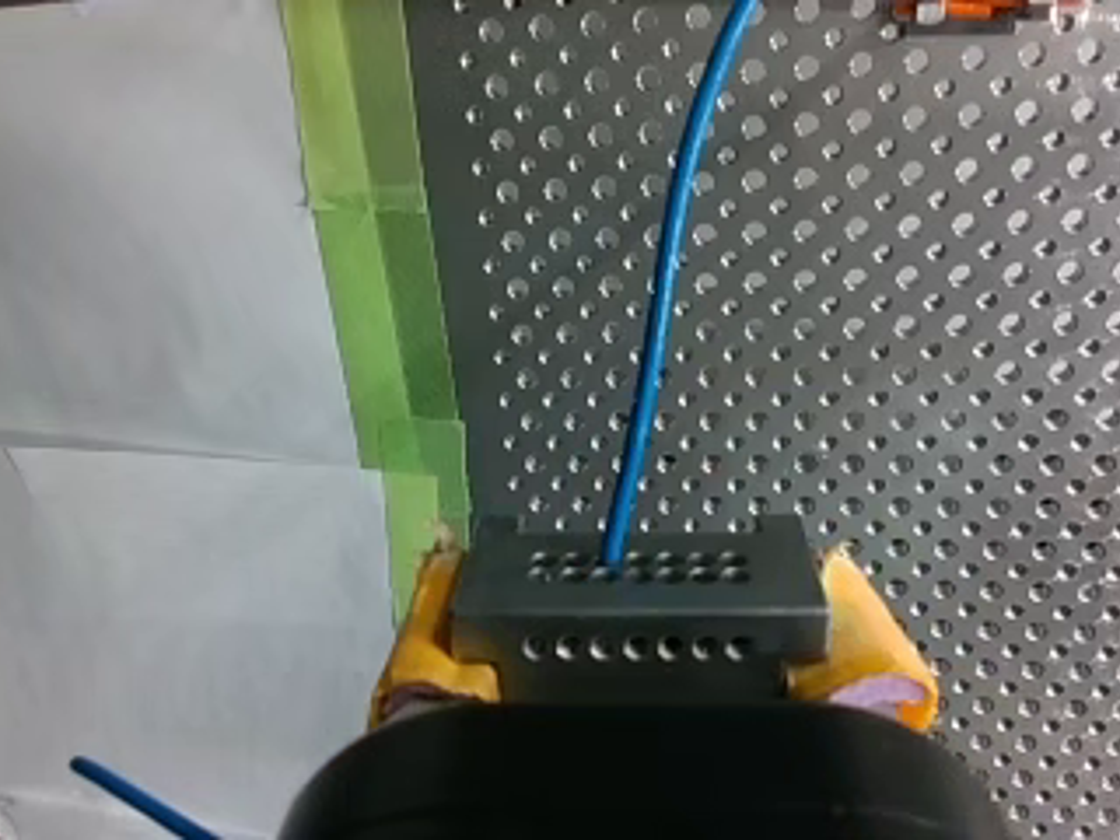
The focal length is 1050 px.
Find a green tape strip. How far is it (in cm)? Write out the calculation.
Location: (411, 453)
Edge pixels: (335, 305), (439, 290)
Apparent size = sqrt((439 - 335)**2 + (305 - 290)**2) = 105 px
Real size ~ 4.7 cm
Depth = focal length * real size / apparent size = 1050 * 4.7 / 105 = 47.0 cm
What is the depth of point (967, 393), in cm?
43.3
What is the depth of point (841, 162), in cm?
40.5
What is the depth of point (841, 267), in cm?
42.0
